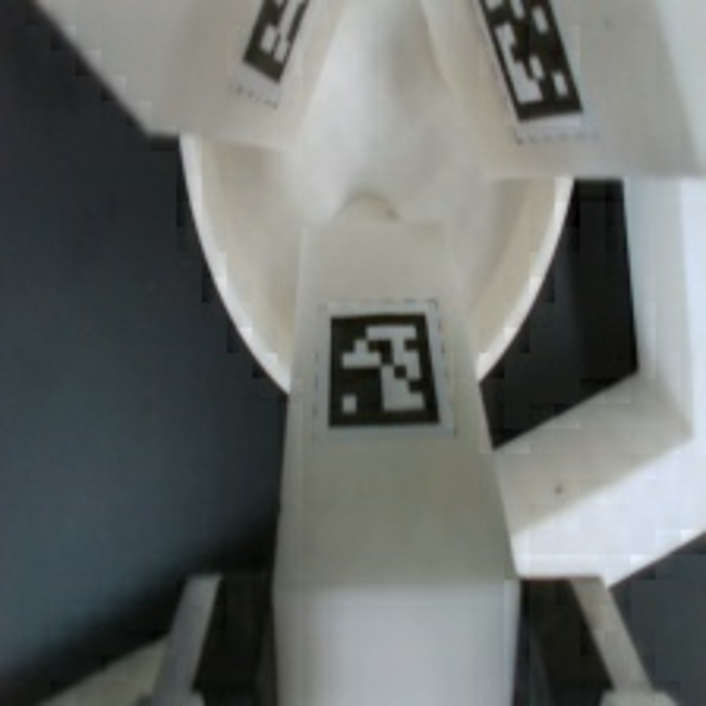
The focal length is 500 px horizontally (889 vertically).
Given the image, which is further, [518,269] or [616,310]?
[616,310]

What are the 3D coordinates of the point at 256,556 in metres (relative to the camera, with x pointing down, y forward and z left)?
(0.043, 0.181, 0.037)

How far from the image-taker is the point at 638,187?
0.152m

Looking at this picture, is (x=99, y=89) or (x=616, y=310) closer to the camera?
(x=99, y=89)

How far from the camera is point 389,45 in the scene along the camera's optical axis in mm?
148

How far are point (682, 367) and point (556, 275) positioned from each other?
0.128 ft

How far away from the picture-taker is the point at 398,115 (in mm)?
150

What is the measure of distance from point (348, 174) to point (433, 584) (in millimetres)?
99

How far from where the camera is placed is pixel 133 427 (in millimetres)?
170

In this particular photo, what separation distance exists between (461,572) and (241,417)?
0.117 m

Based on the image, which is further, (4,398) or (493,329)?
(4,398)

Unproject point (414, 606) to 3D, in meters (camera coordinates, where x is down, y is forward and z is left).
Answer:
(0.020, 0.067, -0.008)

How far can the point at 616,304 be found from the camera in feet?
0.556

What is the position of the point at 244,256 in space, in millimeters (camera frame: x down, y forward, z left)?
(-14, 141, 32)

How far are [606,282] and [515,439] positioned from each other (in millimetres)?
42

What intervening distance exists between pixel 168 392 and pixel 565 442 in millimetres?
133

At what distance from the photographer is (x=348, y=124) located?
0.151 metres

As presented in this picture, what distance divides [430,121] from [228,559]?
11.1cm

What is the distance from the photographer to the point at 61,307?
16.1 centimetres

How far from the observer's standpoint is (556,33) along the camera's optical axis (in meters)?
0.084

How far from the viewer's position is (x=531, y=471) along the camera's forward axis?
16.4 cm
